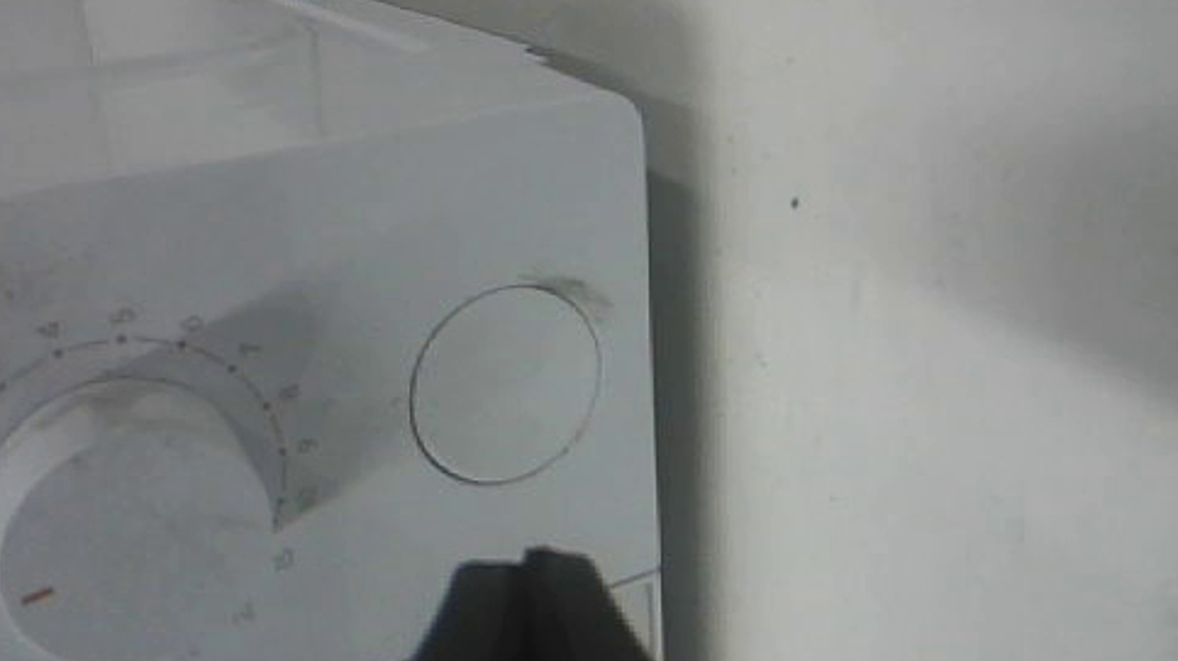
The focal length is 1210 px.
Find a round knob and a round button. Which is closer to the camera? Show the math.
Round knob: pixel (123, 506), depth: about 16.2 cm
Round button: pixel (503, 401), depth: about 20.2 cm
Depths: 16.2 < 20.2
Closer: round knob
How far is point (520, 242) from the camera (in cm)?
19.5
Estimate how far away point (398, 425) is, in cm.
19.5
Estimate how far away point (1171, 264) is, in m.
0.14
